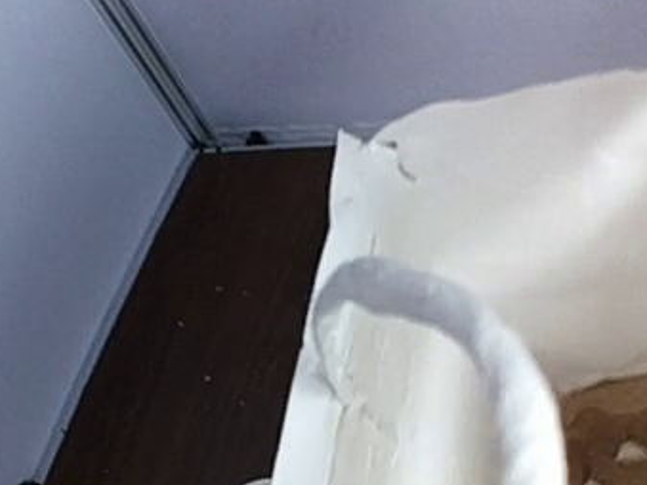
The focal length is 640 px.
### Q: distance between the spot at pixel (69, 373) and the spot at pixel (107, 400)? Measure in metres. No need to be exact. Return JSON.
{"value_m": 0.08}

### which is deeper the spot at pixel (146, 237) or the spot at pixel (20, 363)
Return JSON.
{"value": "spot at pixel (146, 237)"}

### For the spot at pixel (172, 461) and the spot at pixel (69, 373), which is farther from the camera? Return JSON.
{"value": "spot at pixel (69, 373)"}

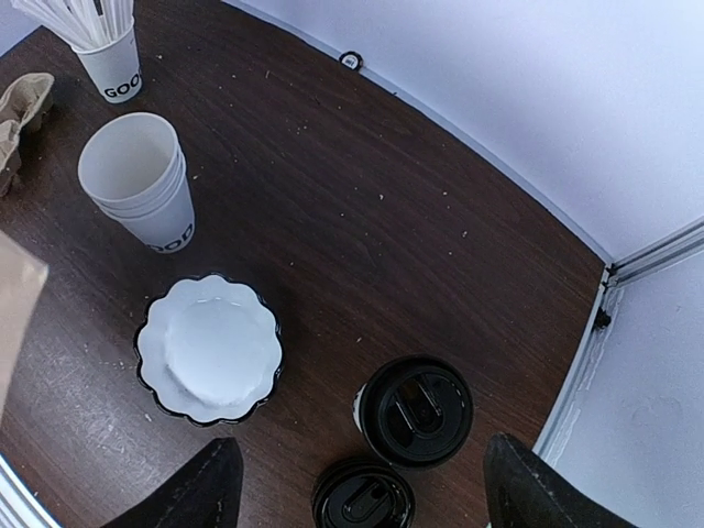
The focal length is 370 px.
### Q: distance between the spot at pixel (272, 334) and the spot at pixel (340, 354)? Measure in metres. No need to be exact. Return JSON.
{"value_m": 0.08}

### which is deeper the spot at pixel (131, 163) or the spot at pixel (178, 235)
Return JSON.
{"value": "spot at pixel (178, 235)"}

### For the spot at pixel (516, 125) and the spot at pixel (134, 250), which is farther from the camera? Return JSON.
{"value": "spot at pixel (516, 125)"}

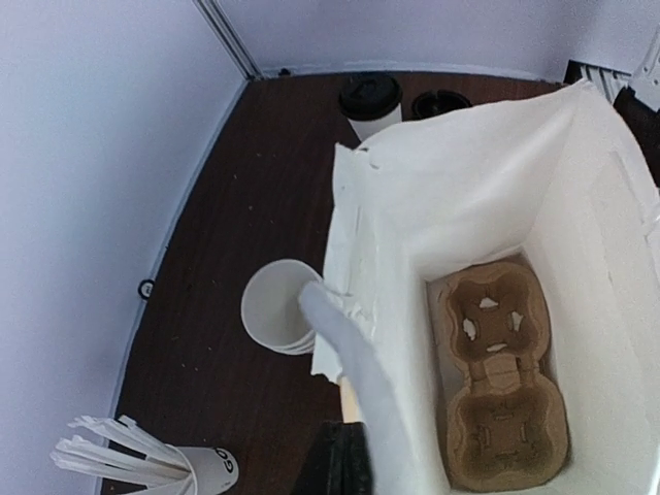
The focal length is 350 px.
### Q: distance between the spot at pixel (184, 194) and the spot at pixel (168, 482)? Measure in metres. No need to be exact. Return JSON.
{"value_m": 0.53}

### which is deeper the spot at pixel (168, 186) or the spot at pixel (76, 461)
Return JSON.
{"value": "spot at pixel (168, 186)"}

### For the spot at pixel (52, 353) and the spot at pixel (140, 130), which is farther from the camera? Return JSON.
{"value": "spot at pixel (140, 130)"}

